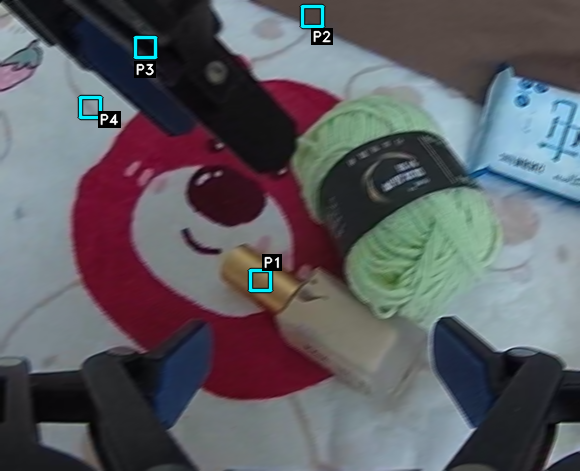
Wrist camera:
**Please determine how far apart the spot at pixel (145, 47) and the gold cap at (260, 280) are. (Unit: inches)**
6.7 inches.

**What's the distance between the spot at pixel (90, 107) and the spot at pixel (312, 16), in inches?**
7.7 inches.

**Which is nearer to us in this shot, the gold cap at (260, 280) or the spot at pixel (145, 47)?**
The spot at pixel (145, 47).

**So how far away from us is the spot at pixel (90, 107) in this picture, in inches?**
15.2 inches.

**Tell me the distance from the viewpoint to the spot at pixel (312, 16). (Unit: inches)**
15.5 inches.

